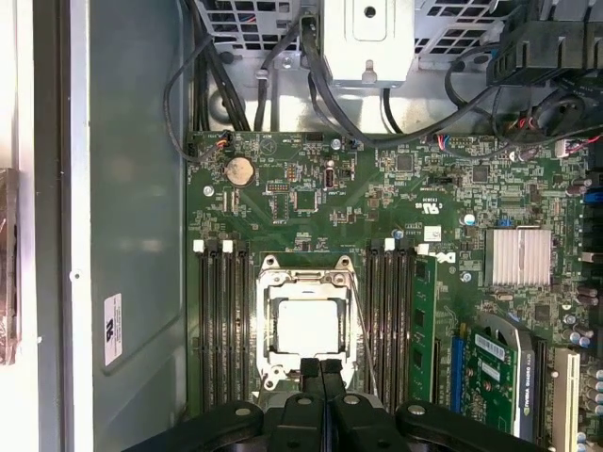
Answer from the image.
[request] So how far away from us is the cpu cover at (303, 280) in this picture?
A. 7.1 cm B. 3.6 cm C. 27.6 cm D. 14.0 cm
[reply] C. 27.6 cm
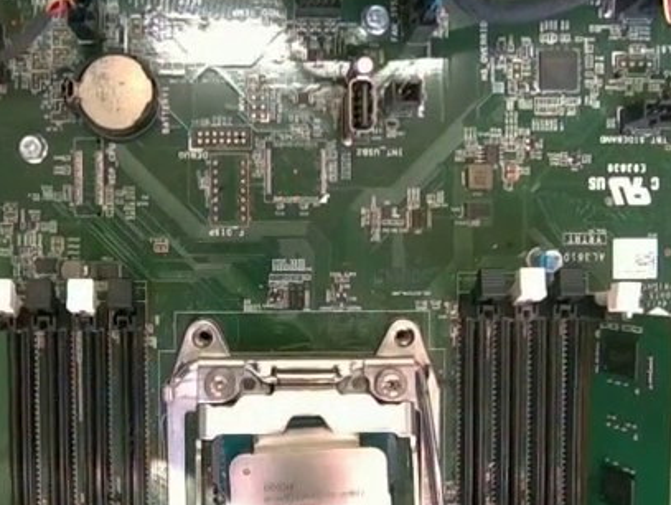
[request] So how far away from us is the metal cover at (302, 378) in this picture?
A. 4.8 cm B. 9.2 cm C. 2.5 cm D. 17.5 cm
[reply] D. 17.5 cm
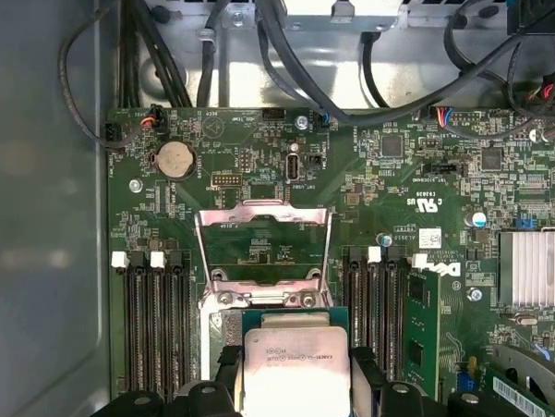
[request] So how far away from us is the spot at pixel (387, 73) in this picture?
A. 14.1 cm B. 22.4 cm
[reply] B. 22.4 cm
